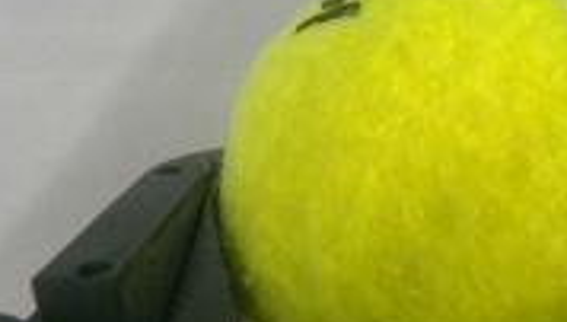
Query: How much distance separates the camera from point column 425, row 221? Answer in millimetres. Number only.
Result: 68
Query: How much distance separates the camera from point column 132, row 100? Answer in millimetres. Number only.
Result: 162
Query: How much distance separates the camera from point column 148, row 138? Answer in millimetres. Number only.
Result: 163
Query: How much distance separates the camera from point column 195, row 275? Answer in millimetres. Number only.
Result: 90
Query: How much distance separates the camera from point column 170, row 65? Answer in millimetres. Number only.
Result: 162
